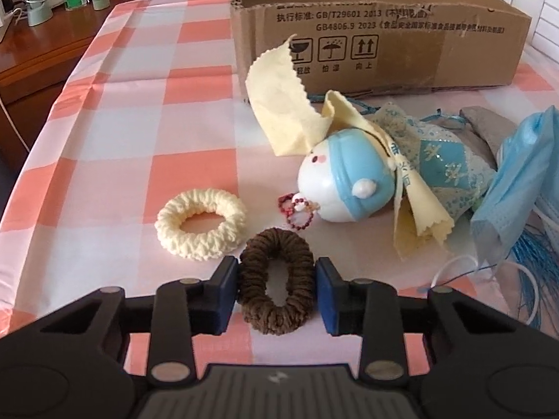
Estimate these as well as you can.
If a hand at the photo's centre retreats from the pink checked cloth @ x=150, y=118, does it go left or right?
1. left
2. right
2
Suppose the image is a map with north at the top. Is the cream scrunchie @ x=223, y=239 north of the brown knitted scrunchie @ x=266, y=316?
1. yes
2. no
1
